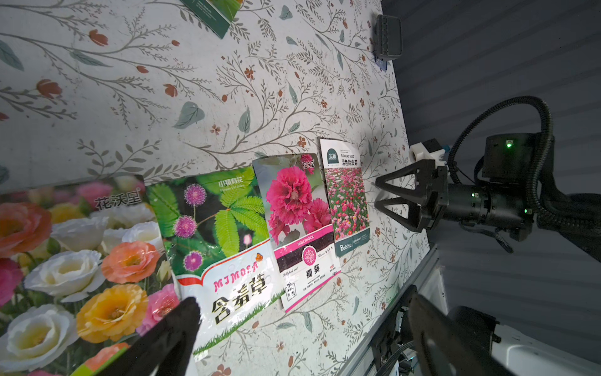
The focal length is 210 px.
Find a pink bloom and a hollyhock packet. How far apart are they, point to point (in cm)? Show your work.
Pink bloom: pixel (289, 196), depth ≈ 27.7 cm
Hollyhock packet: pixel (289, 175), depth ≈ 28.1 cm
Difference across the image ≈ 2.6 cm
Depth difference = 28.1 - 27.7 = 0.4 cm
Total distance = √(difference across the image² + depth difference²) = √(2.6² + 0.4²) = 2.6 cm
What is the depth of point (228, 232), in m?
0.217
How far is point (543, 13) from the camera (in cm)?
42.4
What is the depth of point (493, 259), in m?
0.550
